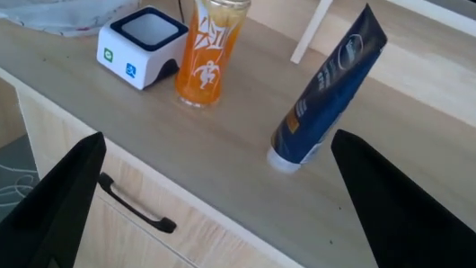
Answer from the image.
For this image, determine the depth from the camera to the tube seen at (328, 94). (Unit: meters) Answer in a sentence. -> From the viewpoint of this photo, the tube seen at (328, 94) is 0.29 m away.
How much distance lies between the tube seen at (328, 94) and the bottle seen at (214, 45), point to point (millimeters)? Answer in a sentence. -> A straight line from the tube seen at (328, 94) to the bottle seen at (214, 45) would be 145 mm long.
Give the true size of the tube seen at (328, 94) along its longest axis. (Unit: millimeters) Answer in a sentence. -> Measured along its longest side, the tube seen at (328, 94) is about 195 mm.
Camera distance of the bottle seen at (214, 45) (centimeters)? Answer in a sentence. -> In this image, the depth of the bottle seen at (214, 45) is roughly 35 cm.
